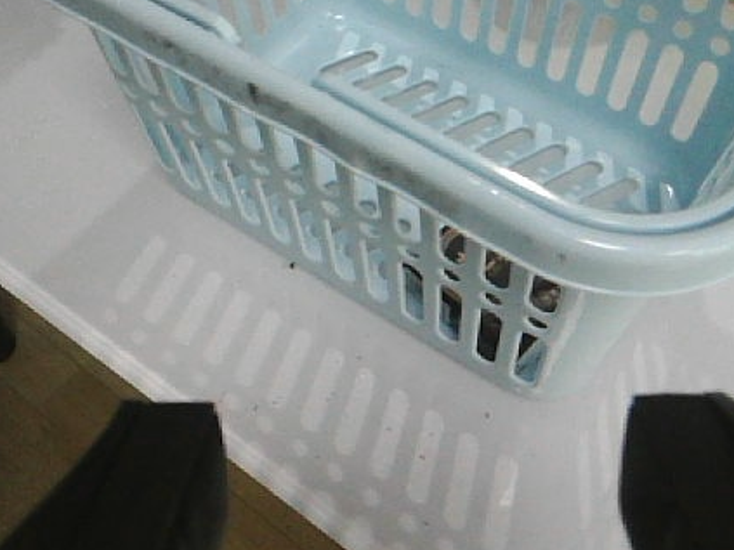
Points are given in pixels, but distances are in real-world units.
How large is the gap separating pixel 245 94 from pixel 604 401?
0.231 metres

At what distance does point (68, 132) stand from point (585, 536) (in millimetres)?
346

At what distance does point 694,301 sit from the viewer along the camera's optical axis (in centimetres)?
42.8

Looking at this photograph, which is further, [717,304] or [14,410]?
[14,410]

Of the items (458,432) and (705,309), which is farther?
(705,309)

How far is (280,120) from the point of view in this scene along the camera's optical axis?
0.879 feet

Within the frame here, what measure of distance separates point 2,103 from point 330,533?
31.4 cm

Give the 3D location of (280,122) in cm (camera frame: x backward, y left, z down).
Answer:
(-26.9, 2.7, -4.8)

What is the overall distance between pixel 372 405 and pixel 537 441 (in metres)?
0.077

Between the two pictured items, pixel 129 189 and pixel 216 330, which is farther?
pixel 129 189

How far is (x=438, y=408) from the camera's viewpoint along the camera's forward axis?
0.400 metres

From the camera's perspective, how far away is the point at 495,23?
480mm

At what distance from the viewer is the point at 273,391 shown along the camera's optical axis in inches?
16.00

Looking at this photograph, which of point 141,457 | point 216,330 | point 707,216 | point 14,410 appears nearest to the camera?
point 141,457

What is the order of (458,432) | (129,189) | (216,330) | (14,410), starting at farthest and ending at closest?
(14,410) → (129,189) → (216,330) → (458,432)

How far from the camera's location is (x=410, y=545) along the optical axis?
0.369 meters

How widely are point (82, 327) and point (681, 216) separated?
0.300 meters

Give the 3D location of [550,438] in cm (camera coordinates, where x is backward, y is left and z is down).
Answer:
(-39.2, -8.4, 7.4)

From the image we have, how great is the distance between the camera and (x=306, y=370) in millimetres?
411

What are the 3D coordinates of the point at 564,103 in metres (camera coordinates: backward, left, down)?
(-0.474, -0.112, -0.097)

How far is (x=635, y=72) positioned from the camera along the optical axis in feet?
1.503

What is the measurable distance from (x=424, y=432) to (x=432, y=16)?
244mm

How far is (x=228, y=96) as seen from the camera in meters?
0.275
